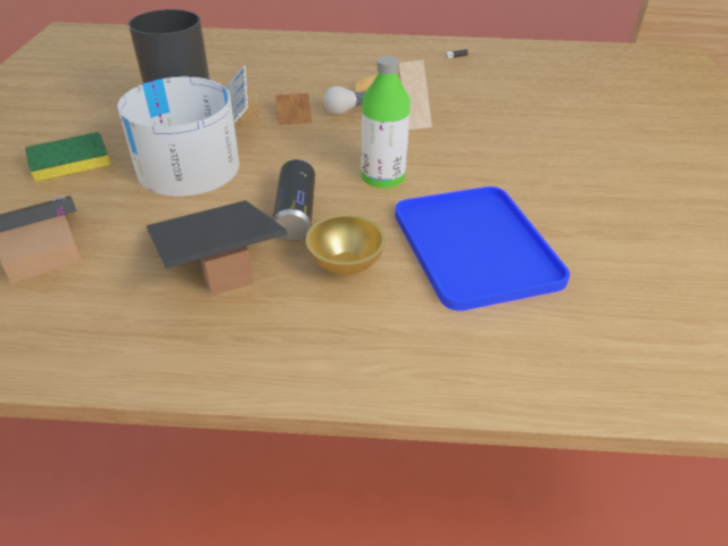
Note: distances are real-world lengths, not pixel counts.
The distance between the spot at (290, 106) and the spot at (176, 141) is 29.3 centimeters.
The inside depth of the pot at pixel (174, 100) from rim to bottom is 11.3 centimeters.
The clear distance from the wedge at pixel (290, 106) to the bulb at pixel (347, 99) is 2.5 centimeters.
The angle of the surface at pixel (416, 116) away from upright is 36°.
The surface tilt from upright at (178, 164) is 0°.
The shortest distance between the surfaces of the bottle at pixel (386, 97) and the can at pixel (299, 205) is 7.6 centimeters.
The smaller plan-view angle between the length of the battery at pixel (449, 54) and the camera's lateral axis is 23°.
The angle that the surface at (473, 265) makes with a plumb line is 90°.
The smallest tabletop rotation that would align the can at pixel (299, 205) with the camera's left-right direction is 89°.
